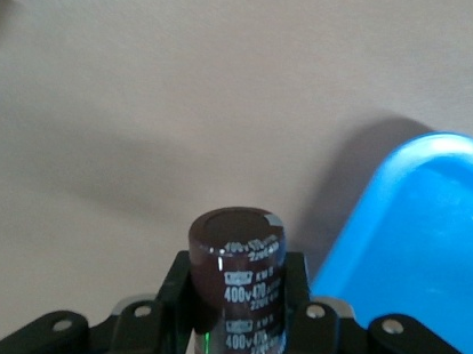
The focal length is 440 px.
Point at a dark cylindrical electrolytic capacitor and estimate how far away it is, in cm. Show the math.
Pixel: (237, 241)
Opposite edges: (201, 297), (282, 292)
Span in the image = sqrt((282 - 201)**2 + (297 - 292)**2) = 81 px
Real span ~ 2.4 cm
Distance = focal length * real span / span in the image = 440 * 2.4 / 81 = 13.0 cm
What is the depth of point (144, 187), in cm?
23.8
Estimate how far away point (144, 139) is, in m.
0.23
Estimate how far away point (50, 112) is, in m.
0.23
